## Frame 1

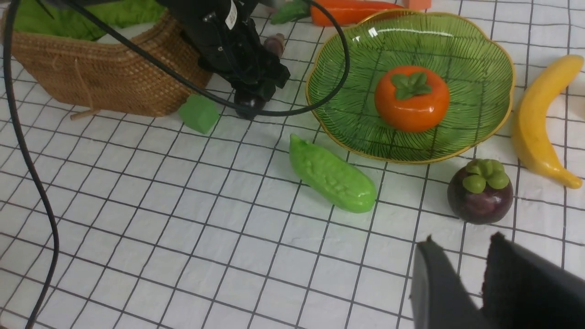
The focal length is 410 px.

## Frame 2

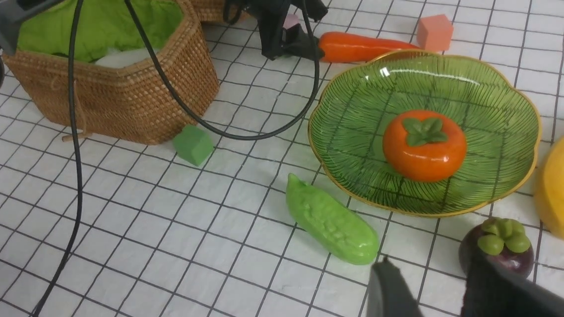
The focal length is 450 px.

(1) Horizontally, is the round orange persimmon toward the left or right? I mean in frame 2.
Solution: right
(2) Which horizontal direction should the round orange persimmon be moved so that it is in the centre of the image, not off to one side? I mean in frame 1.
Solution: left
